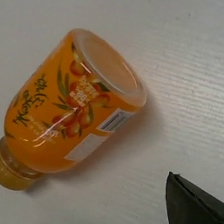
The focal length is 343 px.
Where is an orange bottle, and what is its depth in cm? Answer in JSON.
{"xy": [66, 109], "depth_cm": 19.3}
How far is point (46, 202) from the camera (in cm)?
26.9
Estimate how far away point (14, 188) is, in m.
0.252
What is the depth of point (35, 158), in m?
0.218
